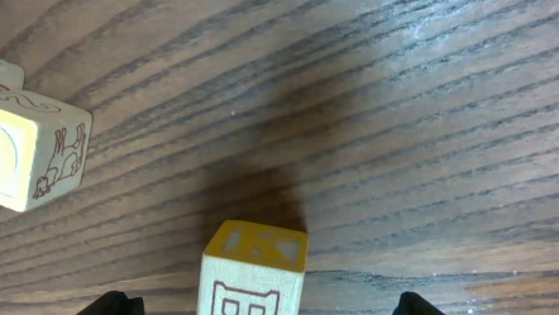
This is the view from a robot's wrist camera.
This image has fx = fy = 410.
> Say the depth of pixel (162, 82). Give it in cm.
13.8 centimetres
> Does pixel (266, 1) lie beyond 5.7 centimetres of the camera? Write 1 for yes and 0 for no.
1
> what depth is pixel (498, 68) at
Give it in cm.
12.4 centimetres
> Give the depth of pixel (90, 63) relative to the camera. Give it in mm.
140 millimetres
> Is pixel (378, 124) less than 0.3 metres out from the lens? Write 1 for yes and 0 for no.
1
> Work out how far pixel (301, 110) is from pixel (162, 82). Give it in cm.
4.8 centimetres
